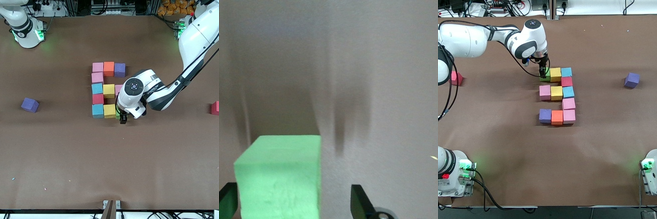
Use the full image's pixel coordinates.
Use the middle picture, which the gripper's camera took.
the green block at x=279, y=184 position wrt fingertips (inches) = left: 0.3, up: 1.0 and back: 1.4
